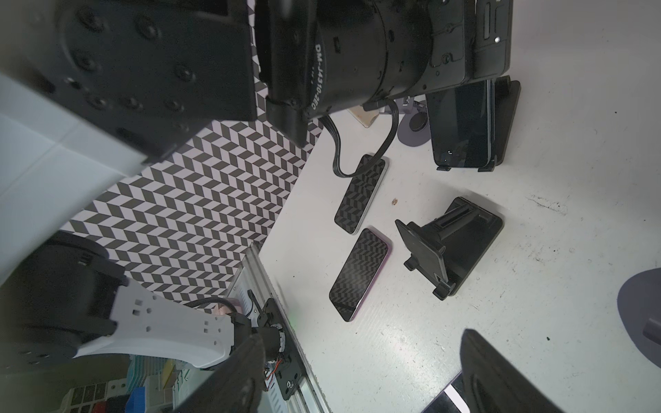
To hold on to the black stand at (458, 227) for as long as possible while panning, which way should the camera go, right or left?
right
Say someone nudges the black stand at (458, 227) straight toward the middle of the picture. Would it slide right or left?
left
